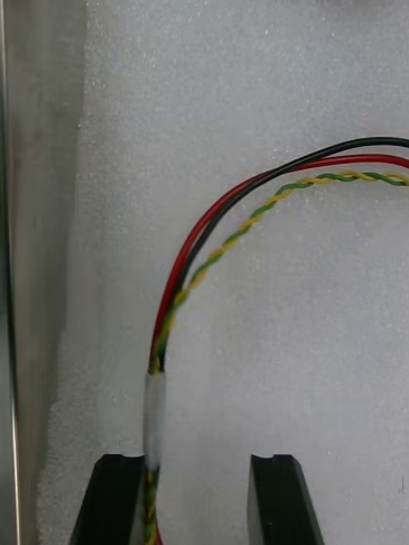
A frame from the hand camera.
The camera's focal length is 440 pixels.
depth from camera for the surface at (72, 92)
a. 0.101 m b. 0.206 m
a.
Would you say the surface at (56, 542) is behind the surface at (78, 95), depth-wise, from the camera's view?
a. No b. Yes
b.
Which is the far one, the surface at (12, 127) or the surface at (160, 287)?
a. the surface at (160, 287) b. the surface at (12, 127)
a.
distance from camera to the surface at (215, 45)?
a. 0.588 m b. 0.179 m c. 0.099 m d. 0.324 m
c.
How far away does the surface at (192, 65) sit from the point where this was shot?
a. 0.053 m b. 0.100 m
b.
